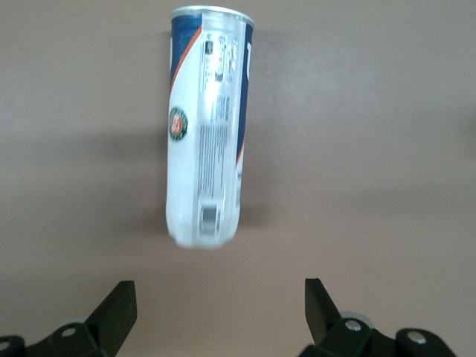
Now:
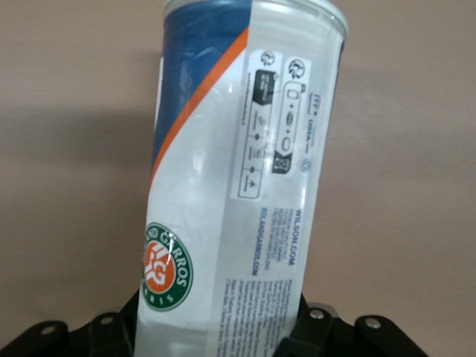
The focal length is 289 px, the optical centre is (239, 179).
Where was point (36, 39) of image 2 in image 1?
[53, 35]
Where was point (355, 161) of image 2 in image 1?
hidden
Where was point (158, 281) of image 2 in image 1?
moved
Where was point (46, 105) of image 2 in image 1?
[64, 71]
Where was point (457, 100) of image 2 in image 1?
[299, 32]
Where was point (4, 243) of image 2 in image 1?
[53, 155]
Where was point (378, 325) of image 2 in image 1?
on the gripper
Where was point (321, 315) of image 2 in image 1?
on the gripper
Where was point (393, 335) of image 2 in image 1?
on the gripper
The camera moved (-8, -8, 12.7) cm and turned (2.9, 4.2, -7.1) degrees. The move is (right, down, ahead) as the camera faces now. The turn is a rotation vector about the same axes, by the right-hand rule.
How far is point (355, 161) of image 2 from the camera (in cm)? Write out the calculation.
Match in image 1: hidden, so can't triangulate
Depth ≈ 18.4 cm
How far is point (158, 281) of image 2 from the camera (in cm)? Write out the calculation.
Match in image 1: it moved, so can't triangulate
Depth ≈ 9.4 cm
